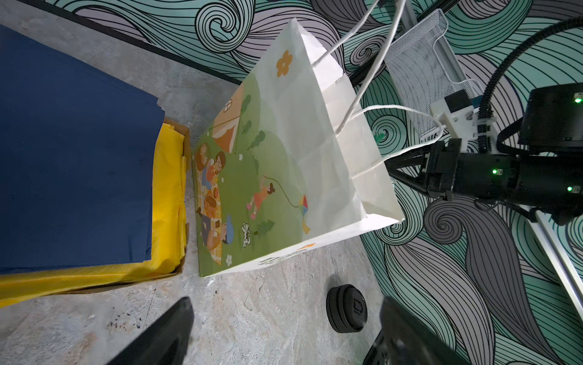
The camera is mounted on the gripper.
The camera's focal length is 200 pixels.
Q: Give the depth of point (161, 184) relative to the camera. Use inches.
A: The camera is 11.4 in from point (161, 184).
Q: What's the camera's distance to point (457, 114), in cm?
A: I'd say 29.0 cm.
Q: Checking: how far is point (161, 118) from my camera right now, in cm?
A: Looks like 29.1 cm.
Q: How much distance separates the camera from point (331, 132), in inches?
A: Point (331, 132) sits about 6.7 in away.
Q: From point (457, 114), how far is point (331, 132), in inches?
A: I'd say 9.6 in.
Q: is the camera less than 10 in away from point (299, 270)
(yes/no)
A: No.
